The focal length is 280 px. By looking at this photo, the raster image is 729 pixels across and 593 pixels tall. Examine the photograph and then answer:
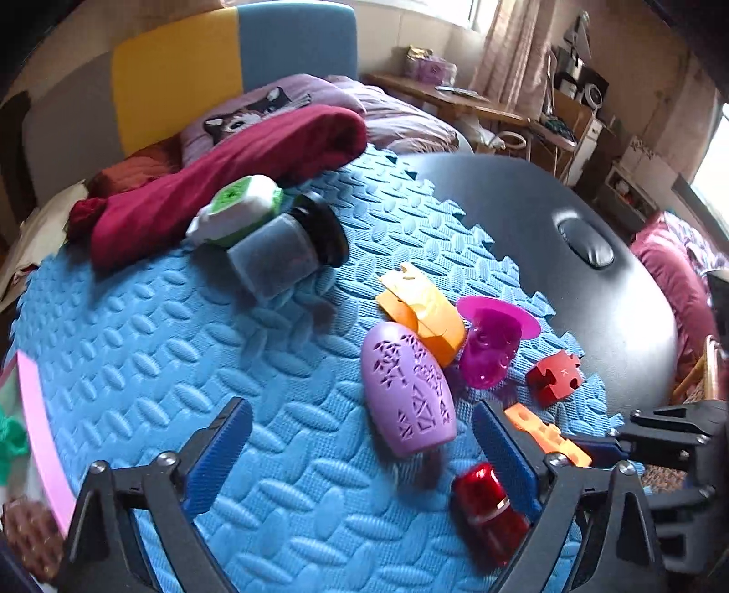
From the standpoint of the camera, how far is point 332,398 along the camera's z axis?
0.150 m

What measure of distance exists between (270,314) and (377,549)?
0.503 ft

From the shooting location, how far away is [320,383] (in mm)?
154

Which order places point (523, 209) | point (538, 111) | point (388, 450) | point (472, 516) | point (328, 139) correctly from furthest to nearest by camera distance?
point (538, 111) → point (523, 209) → point (328, 139) → point (388, 450) → point (472, 516)

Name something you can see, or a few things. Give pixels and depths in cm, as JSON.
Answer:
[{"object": "black padded table", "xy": [569, 255], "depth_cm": 30.3}]

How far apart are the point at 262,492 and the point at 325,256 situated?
0.140 m

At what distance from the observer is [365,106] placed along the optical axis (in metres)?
0.442

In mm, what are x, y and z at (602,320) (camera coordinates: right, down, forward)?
(281, 2, 238)

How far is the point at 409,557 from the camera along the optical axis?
103mm

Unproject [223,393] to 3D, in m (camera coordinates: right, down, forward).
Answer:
(-0.080, 0.043, 0.143)

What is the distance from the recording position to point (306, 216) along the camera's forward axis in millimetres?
158

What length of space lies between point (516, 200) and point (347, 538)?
43.6 centimetres

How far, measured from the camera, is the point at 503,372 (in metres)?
0.141

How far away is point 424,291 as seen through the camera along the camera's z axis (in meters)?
0.164

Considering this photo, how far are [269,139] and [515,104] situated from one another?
1586 mm

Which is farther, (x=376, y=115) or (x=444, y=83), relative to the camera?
(x=444, y=83)

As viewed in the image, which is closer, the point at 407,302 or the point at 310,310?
the point at 407,302

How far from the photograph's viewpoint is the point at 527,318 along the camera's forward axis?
13.6cm
